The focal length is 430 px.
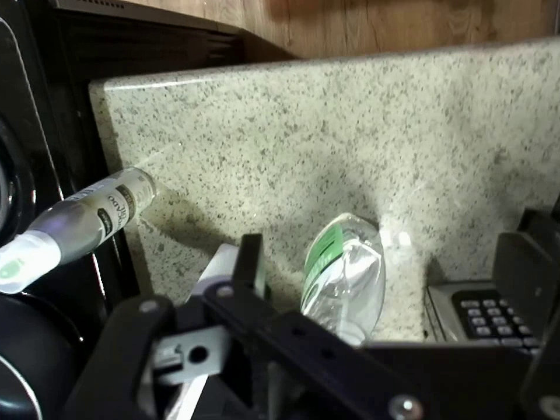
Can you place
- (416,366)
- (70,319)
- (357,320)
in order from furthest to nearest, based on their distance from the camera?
(70,319)
(357,320)
(416,366)

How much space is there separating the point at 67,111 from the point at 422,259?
1.413 ft

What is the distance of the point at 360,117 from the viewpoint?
0.460 m

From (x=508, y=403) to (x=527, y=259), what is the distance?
2.81 inches

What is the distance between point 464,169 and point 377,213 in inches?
4.21

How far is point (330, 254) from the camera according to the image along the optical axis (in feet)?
1.377

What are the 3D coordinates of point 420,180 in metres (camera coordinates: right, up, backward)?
(0.158, 0.033, -0.475)

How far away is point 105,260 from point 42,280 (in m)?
0.080

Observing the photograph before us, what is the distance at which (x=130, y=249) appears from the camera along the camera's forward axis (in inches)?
21.85

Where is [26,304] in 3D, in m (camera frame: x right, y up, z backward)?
(-0.293, -0.110, -0.512)

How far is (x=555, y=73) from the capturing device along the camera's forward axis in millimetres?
421

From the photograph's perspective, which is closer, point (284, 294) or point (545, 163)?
point (545, 163)

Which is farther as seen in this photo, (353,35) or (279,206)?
(353,35)

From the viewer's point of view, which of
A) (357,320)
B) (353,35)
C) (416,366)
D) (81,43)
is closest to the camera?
(416,366)

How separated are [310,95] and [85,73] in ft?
0.832

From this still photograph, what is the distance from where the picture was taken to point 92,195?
0.420m

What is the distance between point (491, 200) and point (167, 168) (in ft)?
1.229

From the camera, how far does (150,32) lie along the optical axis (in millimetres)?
663

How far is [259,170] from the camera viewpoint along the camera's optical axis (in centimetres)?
49.4

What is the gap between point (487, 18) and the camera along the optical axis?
1155 mm

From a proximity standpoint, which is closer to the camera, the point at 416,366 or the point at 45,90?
the point at 416,366

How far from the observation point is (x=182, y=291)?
56.7 cm

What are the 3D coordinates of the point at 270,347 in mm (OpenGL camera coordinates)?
(-2, -29, -88)
